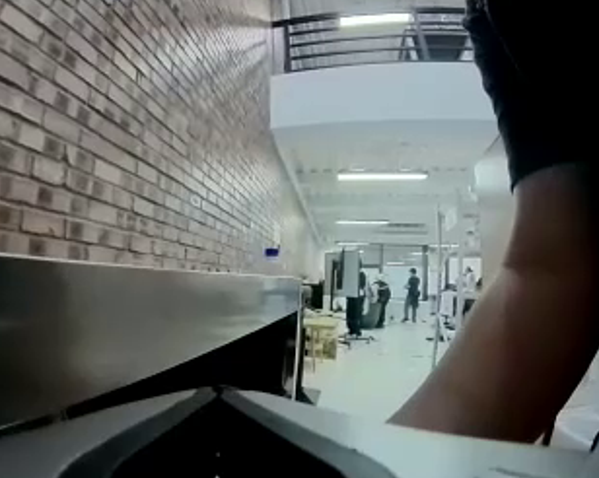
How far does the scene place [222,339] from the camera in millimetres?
285

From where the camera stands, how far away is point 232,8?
1727 mm

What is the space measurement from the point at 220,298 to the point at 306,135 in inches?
111.42

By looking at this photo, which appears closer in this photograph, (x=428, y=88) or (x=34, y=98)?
(x=34, y=98)

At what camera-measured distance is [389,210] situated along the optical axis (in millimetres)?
4853

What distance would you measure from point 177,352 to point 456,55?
373.2 centimetres

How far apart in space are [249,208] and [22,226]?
1.702m

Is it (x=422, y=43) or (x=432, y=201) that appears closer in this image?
(x=422, y=43)

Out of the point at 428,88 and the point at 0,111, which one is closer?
the point at 0,111

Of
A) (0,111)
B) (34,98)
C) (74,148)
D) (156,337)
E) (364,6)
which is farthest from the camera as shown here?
(364,6)

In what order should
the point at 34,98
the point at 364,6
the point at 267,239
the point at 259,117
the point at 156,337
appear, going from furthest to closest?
1. the point at 364,6
2. the point at 267,239
3. the point at 259,117
4. the point at 34,98
5. the point at 156,337

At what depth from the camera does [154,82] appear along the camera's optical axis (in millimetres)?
899

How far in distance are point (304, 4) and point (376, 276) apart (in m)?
4.517

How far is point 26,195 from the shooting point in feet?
1.427

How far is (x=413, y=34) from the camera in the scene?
2905 millimetres

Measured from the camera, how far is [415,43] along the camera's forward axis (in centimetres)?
291.3

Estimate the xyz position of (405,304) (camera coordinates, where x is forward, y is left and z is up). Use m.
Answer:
(5.217, -1.896, -1.122)

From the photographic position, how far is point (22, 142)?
417mm

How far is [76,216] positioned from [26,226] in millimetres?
148

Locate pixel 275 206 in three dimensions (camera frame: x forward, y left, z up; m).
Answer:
(2.998, 0.240, 0.329)

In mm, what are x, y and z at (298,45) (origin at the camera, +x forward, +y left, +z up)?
(2995, -84, 2137)

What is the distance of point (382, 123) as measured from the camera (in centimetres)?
266.2

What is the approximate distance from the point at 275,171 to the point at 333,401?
2305mm
